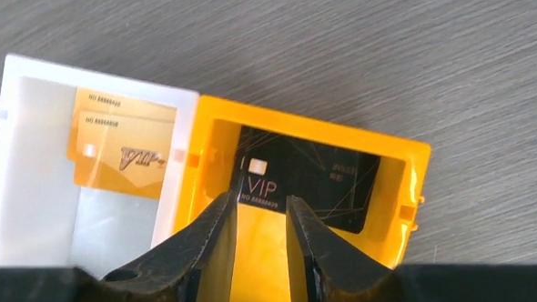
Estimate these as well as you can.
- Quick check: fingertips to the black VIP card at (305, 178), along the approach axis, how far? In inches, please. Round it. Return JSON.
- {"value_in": 3}
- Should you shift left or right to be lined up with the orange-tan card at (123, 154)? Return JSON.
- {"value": "left"}
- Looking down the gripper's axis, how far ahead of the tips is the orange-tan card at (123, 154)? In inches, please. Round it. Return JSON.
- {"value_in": 4}
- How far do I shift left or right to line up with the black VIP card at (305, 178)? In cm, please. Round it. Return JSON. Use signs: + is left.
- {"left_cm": -3}
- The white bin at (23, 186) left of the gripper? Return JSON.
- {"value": true}
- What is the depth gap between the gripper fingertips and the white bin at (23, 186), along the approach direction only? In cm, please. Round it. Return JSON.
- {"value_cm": 6}
